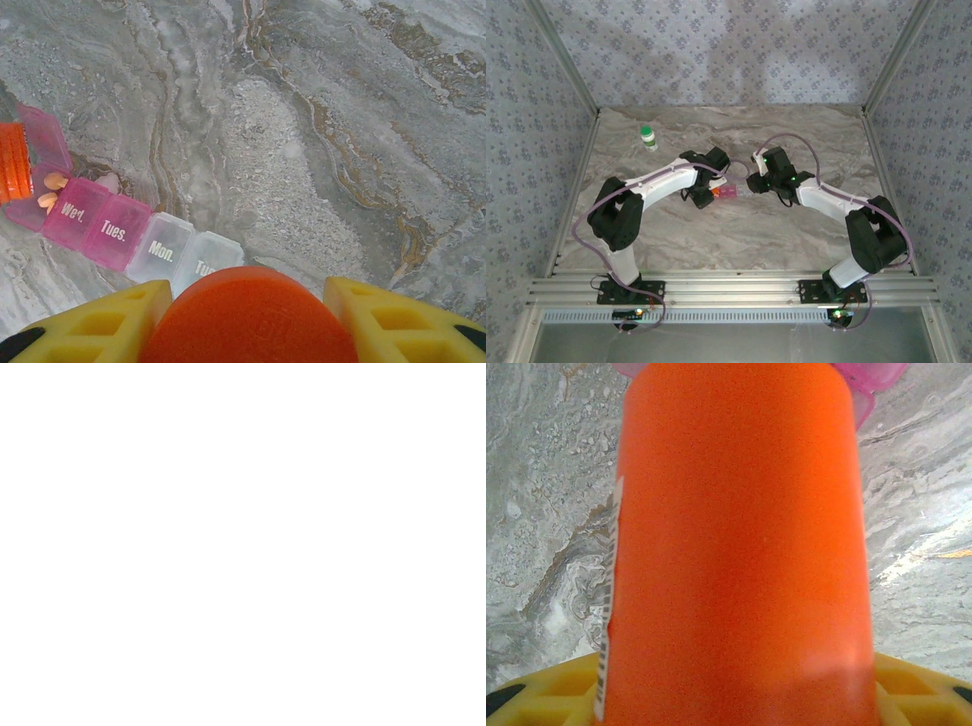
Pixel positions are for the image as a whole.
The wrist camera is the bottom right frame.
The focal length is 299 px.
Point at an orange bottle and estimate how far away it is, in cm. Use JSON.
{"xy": [736, 552], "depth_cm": 5.3}
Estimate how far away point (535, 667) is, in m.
0.25
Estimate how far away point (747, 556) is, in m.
0.05
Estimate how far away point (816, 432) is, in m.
0.06
